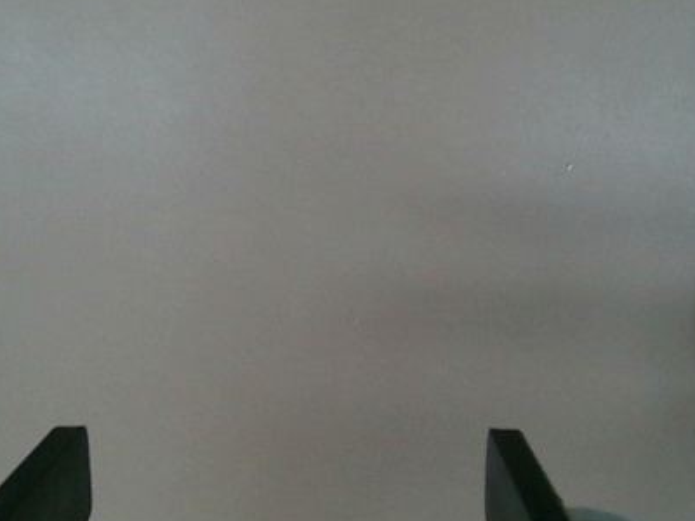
How far off is pixel <258, 329> from whoever took this picture? No need to be exact.
Roughly 0.59 m.
Judge whether pixel <450, 280> lies more than 0.74 m away from the camera. Yes or no?
No.
How far is pixel <388, 96> from me, looking through this camera? No need to be exact.
Roughly 0.56 m.
Tell me the distance from the viewpoint to pixel <676, 360>. No need to be exact.
Roughly 0.62 m.
From this vantage point, how far off is pixel <115, 164>? No need to be exact.
Roughly 0.55 m.
distance pixel <388, 96> and pixel <115, 164>
No need to be exact.
Roughly 0.24 m.
From the camera, how far is pixel <614, 198>? No need to be exact.
Roughly 0.59 m.
